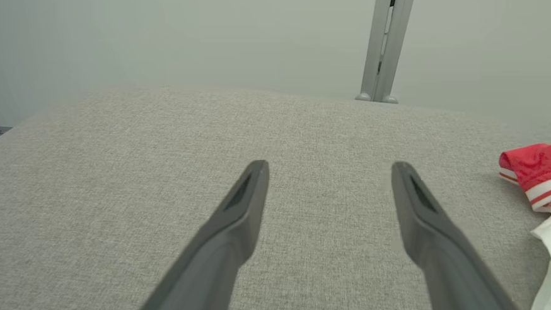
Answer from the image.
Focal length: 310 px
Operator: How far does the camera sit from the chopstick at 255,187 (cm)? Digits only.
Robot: not in this picture
Operator: What is the Euclidean distance between the point at 406,97 and the pale wall at 169,1 (cm)? Digits only.
Robot: 58.0
Operator: Work out how far the point at 174,35 is from the camera's viewpoint. (in cm) Digits only.
Robot: 72.4
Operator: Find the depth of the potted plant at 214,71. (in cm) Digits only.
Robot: no potted plant in view
